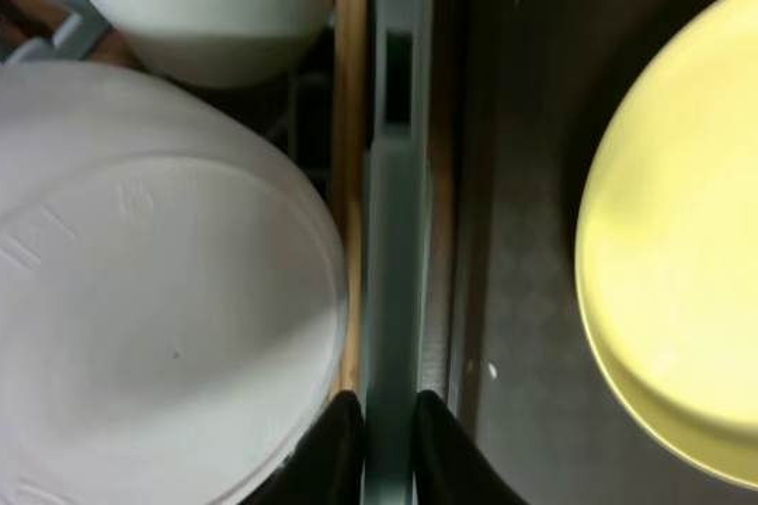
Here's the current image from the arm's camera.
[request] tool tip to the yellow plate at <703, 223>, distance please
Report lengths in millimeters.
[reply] approximately 151 millimeters
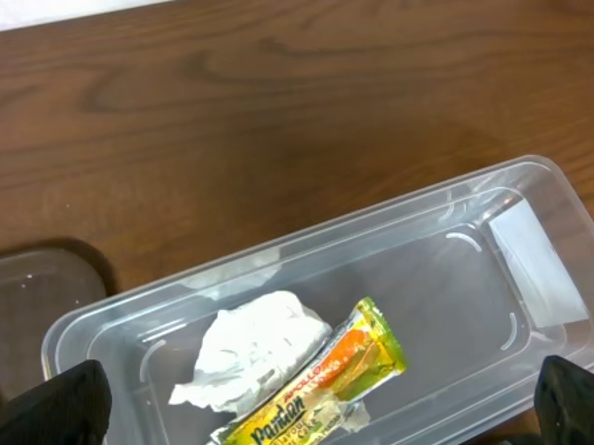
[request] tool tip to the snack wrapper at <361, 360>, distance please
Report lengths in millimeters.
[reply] approximately 194 millimeters
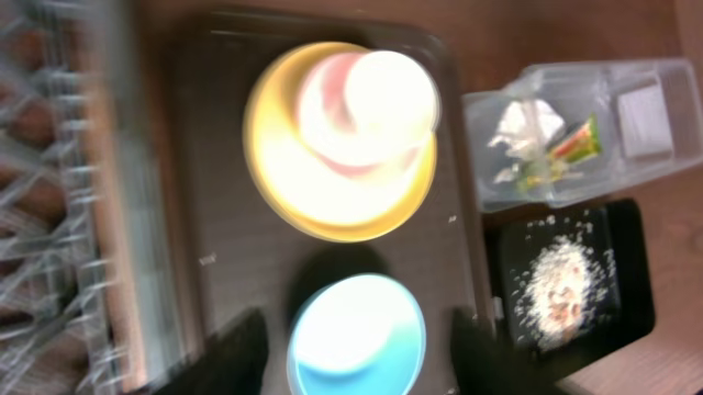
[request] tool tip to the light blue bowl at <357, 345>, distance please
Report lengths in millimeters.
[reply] approximately 263 millimeters
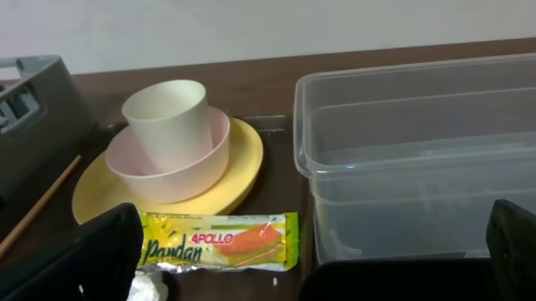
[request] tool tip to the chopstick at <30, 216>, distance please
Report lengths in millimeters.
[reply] approximately 362 millimeters
